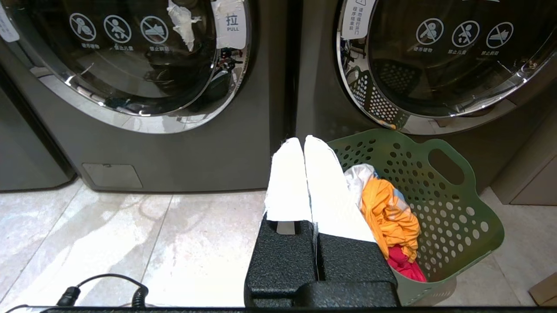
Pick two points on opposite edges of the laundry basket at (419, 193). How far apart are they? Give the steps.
Actual size: about 37.3 cm
Edge pixels: (390, 130), (456, 274)
Size in the image = sqrt((456 - 390)^2 + (274 - 130)^2) = 158 px
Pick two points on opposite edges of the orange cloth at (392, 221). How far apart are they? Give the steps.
Actual size: about 26.1 cm
Edge pixels: (370, 179), (413, 262)
Size in the image = sqrt((413 - 370)^2 + (262 - 179)^2) = 93 px
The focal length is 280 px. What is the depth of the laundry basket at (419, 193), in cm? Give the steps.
Depth = focal length * actual size / size in the image = 280 * 37.3 / 158 = 66.1 cm
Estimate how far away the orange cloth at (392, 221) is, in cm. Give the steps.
Depth = focal length * actual size / size in the image = 280 * 26.1 / 93 = 78.6 cm
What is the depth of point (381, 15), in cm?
55.2
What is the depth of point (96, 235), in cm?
81.7
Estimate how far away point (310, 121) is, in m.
0.745
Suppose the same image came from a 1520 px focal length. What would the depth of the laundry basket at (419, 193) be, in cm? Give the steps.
Depth = focal length * actual size / size in the image = 1520 * 37.3 / 158 = 358.8 cm
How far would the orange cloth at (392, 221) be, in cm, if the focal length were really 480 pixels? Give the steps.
Depth = focal length * actual size / size in the image = 480 * 26.1 / 93 = 134.7 cm
